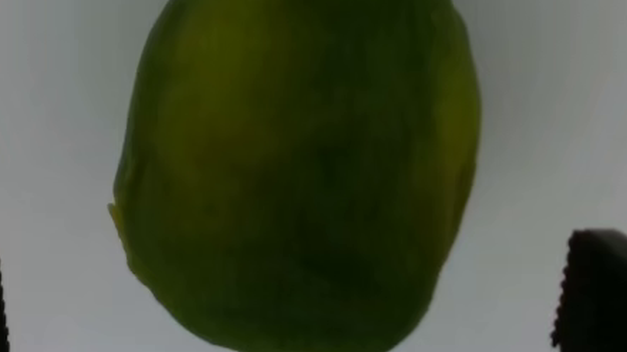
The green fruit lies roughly 1.3 centimeters from the fingertips.
